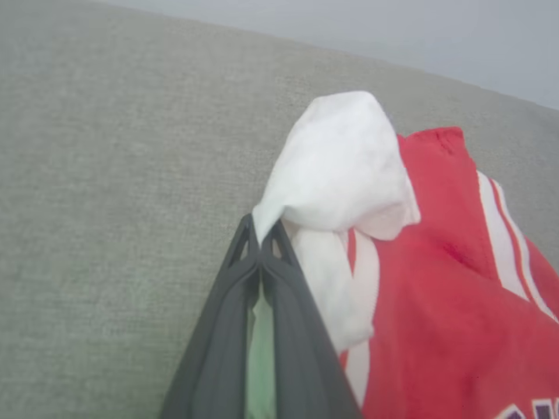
So how far away from us is the point at 527,260 in this picture, in centimetres? -> 19.0 centimetres.
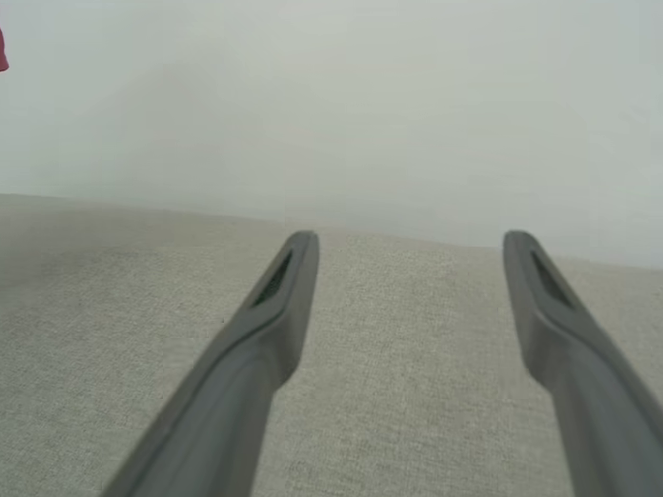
So how far away from us is the pale wall located at 464,23 in this picture, in centimetres? -> 49.1 centimetres.
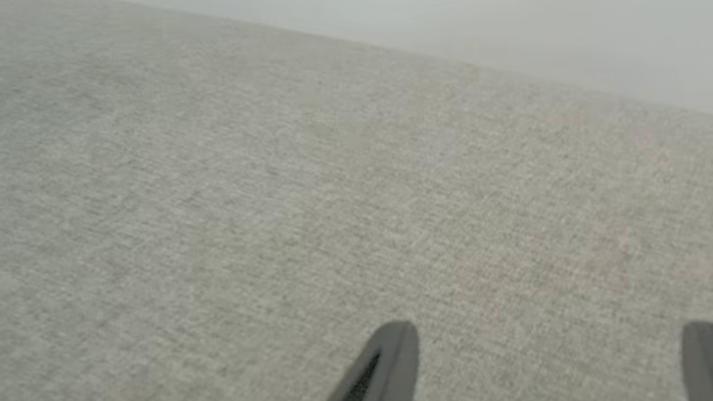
So how far away from us is the point at 97,210 in this picture, in centimetres? -> 21.4 centimetres.
